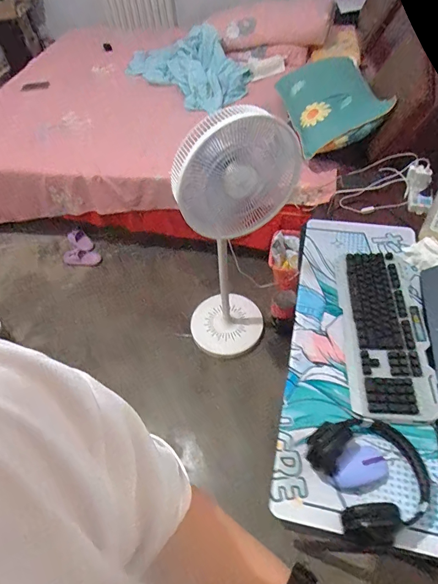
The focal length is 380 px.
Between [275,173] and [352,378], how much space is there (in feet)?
2.02

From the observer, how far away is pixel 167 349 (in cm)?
186.6

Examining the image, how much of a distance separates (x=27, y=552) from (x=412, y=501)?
2.422 feet

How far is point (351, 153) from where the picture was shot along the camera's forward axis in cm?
153.3

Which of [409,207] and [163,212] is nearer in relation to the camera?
[409,207]

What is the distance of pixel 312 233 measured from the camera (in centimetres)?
110.4

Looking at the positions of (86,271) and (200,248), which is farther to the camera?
(86,271)

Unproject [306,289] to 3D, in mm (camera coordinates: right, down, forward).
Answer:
(228, -6, 990)

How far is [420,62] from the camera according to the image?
4.484 ft

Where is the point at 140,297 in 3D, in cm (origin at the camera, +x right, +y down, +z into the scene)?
(-41.9, 3.1, 201.3)

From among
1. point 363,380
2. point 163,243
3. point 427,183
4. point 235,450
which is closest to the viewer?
point 363,380

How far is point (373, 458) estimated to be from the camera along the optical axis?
0.71 meters

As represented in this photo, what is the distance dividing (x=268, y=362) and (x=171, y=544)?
138.6 centimetres

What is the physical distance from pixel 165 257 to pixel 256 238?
504 mm

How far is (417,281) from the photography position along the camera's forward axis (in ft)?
3.14

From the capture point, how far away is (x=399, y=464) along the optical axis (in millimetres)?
716

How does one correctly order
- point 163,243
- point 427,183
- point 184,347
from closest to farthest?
point 427,183 → point 184,347 → point 163,243

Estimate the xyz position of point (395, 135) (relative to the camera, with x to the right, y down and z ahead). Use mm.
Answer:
(678, -602, 1457)

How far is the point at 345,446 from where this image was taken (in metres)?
0.73

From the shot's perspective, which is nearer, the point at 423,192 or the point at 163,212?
the point at 423,192

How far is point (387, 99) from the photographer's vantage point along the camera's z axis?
57.33 inches

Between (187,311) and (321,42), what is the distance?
67.98 inches

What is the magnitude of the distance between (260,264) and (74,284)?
1075 mm
